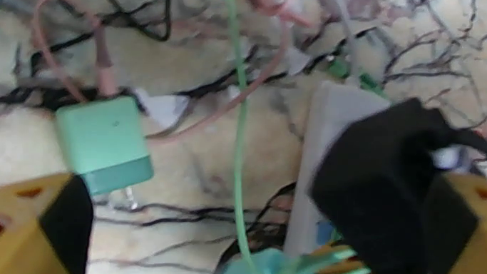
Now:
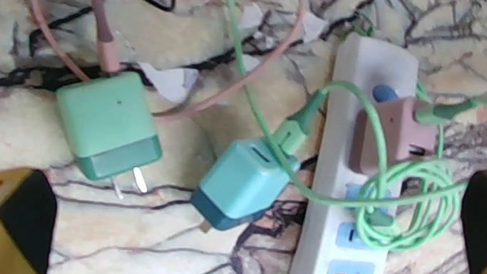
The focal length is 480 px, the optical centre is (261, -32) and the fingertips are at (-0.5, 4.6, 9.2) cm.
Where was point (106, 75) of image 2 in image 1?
[103, 98]
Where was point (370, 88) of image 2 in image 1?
[344, 121]
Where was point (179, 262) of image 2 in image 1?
out of view
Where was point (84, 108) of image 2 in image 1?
[82, 128]
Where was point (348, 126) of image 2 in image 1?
[323, 155]
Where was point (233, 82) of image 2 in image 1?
[220, 110]
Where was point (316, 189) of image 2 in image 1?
[295, 213]
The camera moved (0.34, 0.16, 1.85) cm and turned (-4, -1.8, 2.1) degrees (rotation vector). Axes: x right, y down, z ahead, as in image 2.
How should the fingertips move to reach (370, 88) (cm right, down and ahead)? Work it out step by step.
Match in image 1: (344, 121)
Lens distortion: small
Corrected for the turn = (344, 121) rotated by (4, 1.8, -2.1) degrees = (363, 82)
Disparity in x = 363 - 370 = -7 px, too small to triangulate
Depth by eye ~ 28.3 cm
Right of the camera ~ 6.7 cm
Down from the camera ~ 7.4 cm
Offset = (right, down, depth) - fingertips = (6.7, 7.4, 28.3) - (-0.5, 4.6, 9.2) = (7.2, 2.8, 19.1) cm
Is that point where the fingertips would close? no
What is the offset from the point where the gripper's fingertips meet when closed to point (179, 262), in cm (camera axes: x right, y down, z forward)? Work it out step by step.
Match in image 1: out of view, so can't triangulate
Depth by eye ~ 21.7 cm
Right of the camera ~ -4.4 cm
Down from the camera ~ 15.8 cm
Offset = (right, down, depth) - fingertips = (-4.4, 15.8, 21.7) - (-0.5, 4.6, 9.2) = (-3.9, 11.2, 12.5) cm
Is that point where the fingertips would close? no
